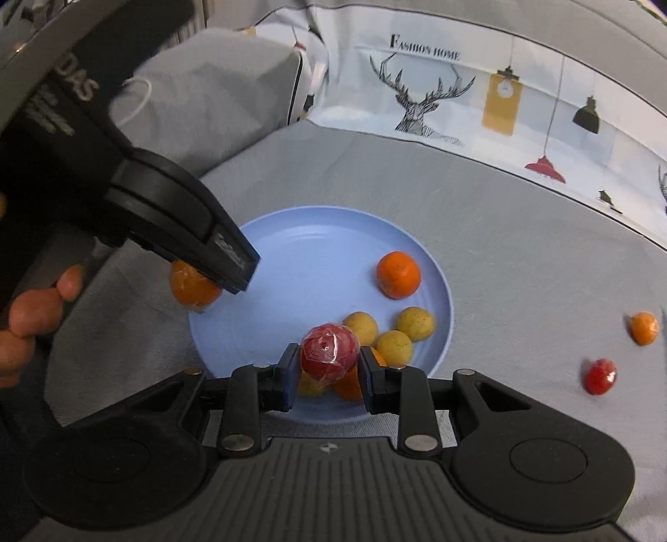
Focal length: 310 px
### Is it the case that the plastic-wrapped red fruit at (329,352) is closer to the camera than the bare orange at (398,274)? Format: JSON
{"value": true}

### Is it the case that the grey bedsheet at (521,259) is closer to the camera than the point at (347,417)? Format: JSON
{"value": false}

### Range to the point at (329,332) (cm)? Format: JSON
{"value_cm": 13}

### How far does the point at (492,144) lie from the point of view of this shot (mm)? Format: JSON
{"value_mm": 455}

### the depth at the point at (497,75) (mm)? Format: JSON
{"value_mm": 398}

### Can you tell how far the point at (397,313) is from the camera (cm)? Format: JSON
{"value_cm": 24}

